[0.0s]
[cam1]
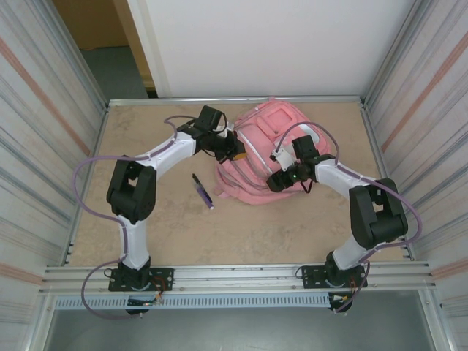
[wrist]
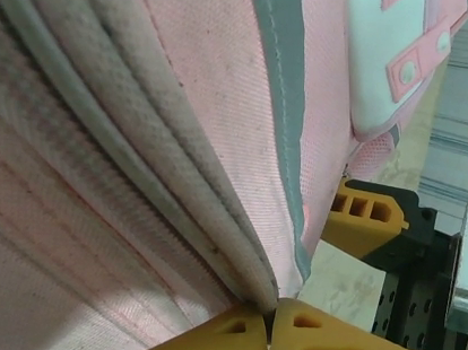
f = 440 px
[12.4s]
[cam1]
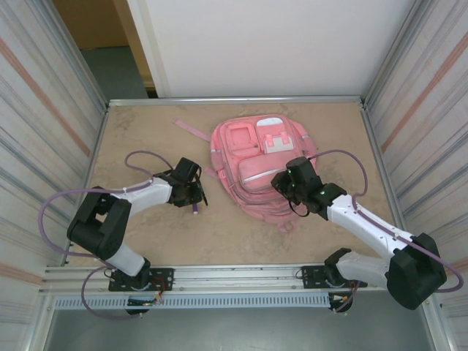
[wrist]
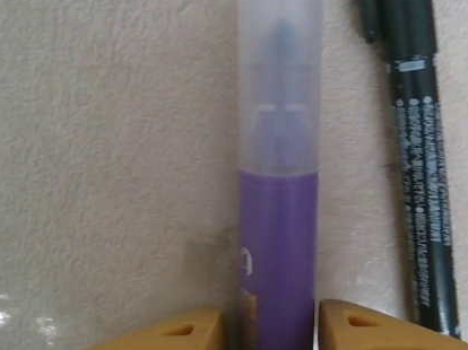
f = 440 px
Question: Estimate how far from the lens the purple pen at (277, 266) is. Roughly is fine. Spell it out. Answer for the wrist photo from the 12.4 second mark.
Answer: Eight centimetres

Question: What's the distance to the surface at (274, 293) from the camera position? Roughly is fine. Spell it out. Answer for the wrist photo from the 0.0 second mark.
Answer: Nine centimetres

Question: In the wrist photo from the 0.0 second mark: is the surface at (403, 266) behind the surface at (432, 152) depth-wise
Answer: No

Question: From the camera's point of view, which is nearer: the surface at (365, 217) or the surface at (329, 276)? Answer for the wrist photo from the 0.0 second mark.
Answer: The surface at (365, 217)

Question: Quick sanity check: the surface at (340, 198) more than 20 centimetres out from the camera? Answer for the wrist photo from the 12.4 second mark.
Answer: No

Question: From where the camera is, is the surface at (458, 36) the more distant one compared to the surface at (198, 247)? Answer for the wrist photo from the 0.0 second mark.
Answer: Yes

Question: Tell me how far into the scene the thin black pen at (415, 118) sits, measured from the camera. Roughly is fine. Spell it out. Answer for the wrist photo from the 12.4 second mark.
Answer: Eight centimetres

